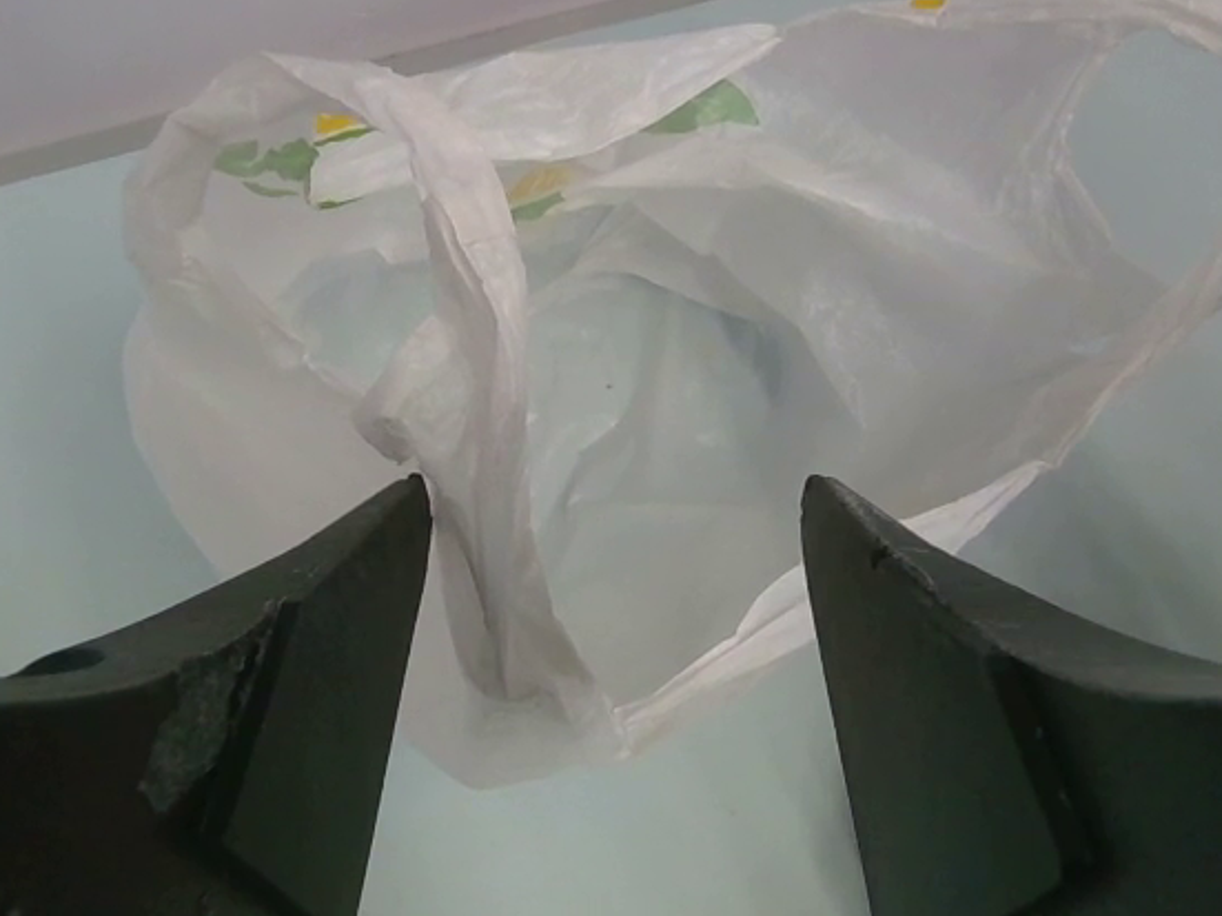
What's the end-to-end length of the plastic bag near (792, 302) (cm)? 46 centimeters, roughly.
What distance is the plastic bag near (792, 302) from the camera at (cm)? I'd say 42 centimeters.
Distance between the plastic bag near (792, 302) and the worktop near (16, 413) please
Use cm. I get 39 centimeters.
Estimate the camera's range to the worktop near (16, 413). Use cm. 45 centimeters, roughly.
